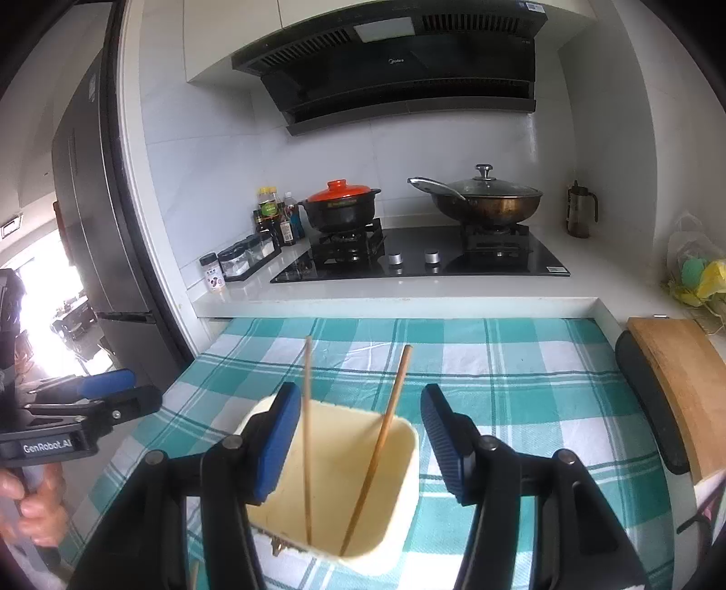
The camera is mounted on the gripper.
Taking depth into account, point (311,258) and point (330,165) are 44.2 cm apart.
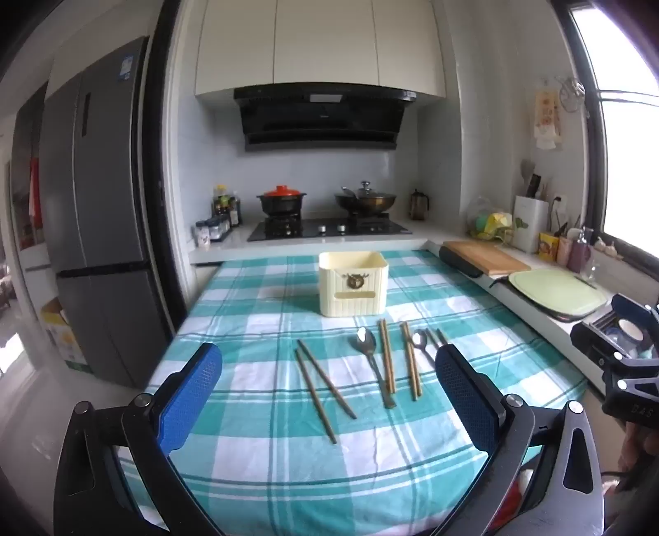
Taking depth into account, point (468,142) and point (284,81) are 92.4 cm apart.
